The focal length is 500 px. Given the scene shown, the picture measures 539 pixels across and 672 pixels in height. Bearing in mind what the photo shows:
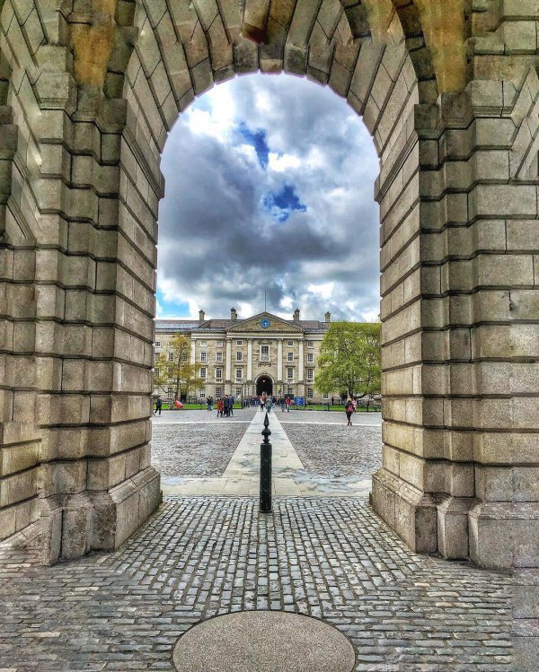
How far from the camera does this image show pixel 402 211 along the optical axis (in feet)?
22.9

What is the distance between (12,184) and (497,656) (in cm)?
506

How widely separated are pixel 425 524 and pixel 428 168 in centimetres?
428

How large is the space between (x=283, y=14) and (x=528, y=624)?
8.09 m

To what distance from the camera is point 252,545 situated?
19.5 feet

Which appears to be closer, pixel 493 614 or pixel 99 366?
pixel 493 614

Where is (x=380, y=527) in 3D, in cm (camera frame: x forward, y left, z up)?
(673, -151, -260)

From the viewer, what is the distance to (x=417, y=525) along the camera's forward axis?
18.7 feet

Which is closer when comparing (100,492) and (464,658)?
(464,658)

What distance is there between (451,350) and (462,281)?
0.82m

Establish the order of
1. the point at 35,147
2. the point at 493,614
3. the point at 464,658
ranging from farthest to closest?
1. the point at 35,147
2. the point at 493,614
3. the point at 464,658

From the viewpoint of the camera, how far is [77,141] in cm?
596

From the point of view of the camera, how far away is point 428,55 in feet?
20.2

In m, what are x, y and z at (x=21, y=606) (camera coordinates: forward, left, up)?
(4.13, 2.07, -2.26)

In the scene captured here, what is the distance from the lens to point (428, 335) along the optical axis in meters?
6.00

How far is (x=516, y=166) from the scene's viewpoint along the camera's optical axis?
5.64m

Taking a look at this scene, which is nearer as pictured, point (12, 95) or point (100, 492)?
point (12, 95)

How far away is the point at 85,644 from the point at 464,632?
111 inches

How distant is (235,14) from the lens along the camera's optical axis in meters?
7.25

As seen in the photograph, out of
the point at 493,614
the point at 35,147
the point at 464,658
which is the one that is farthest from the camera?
the point at 35,147

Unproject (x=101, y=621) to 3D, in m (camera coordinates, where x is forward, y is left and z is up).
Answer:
(3.90, 1.32, -2.25)

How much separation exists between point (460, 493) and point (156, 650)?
370 cm

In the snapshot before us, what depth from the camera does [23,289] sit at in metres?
5.20
